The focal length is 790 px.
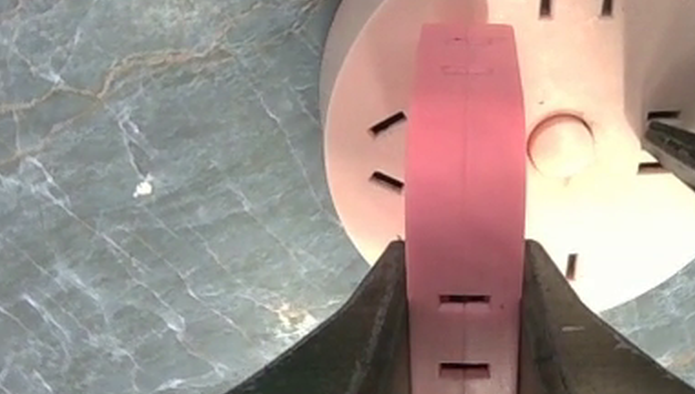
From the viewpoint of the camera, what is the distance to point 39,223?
20.5 centimetres

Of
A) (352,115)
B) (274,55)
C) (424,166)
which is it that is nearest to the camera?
(424,166)

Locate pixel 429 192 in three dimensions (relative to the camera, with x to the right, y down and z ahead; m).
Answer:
(0.011, -0.001, 0.105)

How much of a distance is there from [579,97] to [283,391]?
0.332 ft

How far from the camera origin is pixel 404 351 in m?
0.093

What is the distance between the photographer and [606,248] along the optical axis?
0.586ft

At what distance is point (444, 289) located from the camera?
0.110 m

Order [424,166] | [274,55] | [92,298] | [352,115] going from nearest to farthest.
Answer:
[424,166] < [352,115] < [274,55] < [92,298]

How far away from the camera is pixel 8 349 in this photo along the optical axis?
0.739 feet

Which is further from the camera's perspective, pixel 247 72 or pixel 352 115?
pixel 247 72

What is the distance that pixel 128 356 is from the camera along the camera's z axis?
229mm

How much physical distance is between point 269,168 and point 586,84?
0.081m

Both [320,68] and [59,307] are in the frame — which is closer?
[320,68]

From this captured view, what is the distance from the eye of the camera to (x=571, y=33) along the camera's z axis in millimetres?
150

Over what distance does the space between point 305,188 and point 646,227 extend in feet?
0.275

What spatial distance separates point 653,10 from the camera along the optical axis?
0.485 ft

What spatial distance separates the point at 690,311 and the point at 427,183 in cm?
16.2

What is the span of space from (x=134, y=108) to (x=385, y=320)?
106mm

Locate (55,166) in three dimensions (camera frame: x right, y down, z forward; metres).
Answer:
(-0.067, -0.007, 0.196)

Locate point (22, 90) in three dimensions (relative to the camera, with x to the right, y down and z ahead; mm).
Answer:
(-70, -24, 186)

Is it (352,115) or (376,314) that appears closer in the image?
(376,314)

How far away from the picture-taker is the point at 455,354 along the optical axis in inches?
3.60
